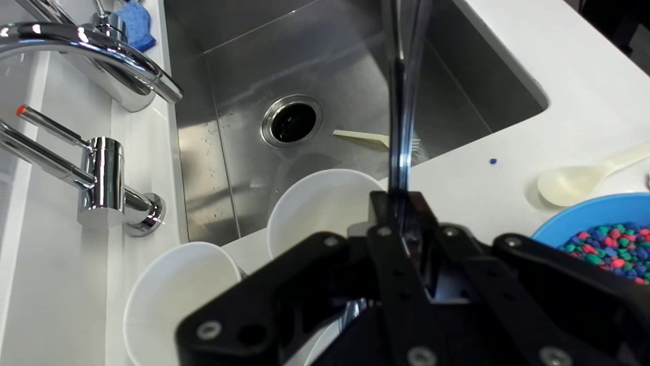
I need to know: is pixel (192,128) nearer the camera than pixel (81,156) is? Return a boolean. False
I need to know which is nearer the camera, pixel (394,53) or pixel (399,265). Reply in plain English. The closer one is pixel (399,265).
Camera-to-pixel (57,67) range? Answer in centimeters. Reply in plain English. 47.0 cm, roughly.
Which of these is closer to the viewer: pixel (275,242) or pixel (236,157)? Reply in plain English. Pixel (275,242) is closest.
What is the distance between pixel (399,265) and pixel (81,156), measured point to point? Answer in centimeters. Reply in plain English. ~40.2 cm
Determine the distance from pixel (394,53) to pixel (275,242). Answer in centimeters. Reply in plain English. Best guess: 15.6 cm.
